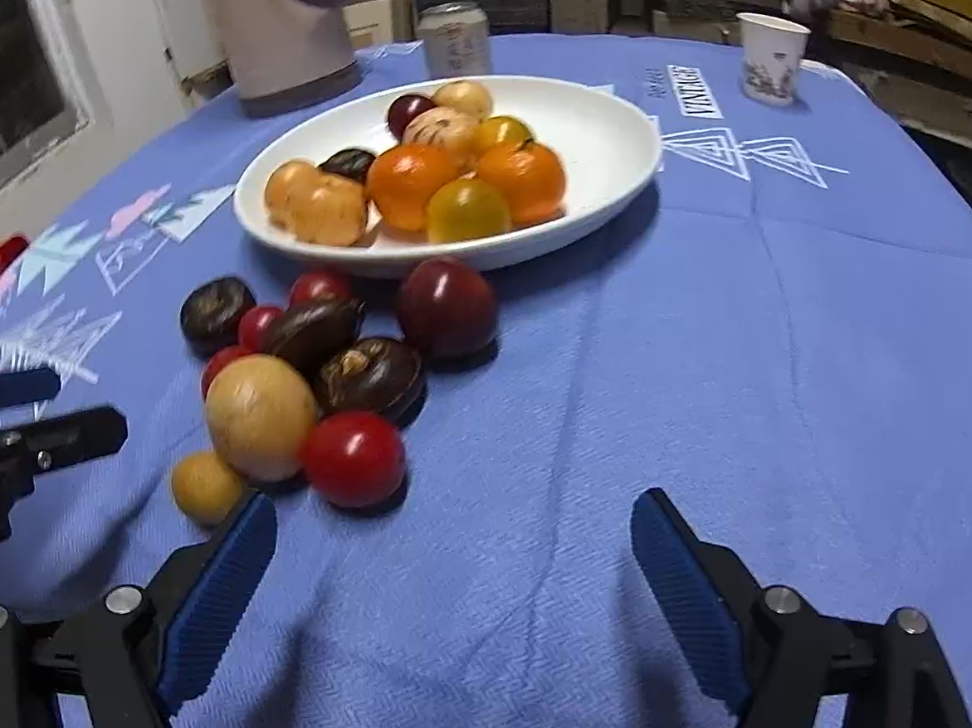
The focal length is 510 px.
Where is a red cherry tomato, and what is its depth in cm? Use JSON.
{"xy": [351, 453], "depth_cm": 15.0}
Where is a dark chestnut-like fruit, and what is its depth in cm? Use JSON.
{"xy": [378, 375], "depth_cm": 17.7}
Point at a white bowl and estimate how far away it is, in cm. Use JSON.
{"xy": [609, 147], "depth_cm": 29.3}
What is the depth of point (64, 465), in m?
0.131
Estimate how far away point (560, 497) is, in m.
0.156
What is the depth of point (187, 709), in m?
0.116
